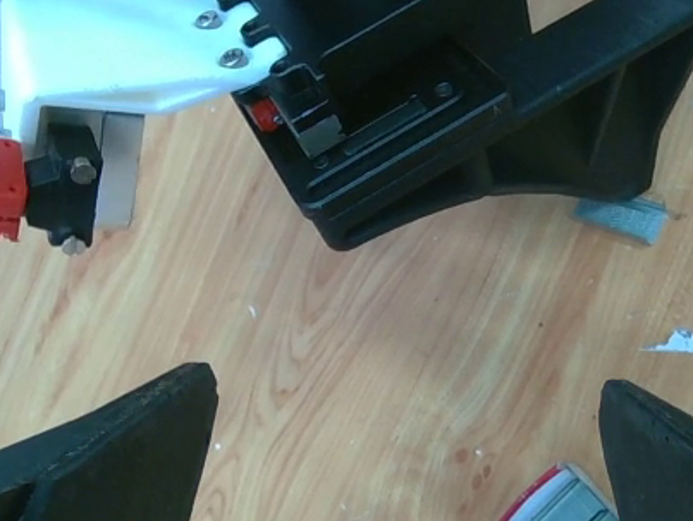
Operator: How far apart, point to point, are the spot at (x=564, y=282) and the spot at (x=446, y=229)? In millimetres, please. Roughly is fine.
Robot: Roughly 56 mm.
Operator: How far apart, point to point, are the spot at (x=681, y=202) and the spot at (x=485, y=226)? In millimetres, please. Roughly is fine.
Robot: Roughly 72 mm.
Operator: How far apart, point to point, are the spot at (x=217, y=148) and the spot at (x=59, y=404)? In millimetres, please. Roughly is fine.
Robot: Roughly 177 mm.
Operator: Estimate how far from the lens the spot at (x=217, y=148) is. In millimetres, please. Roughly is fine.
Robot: Roughly 372 mm.
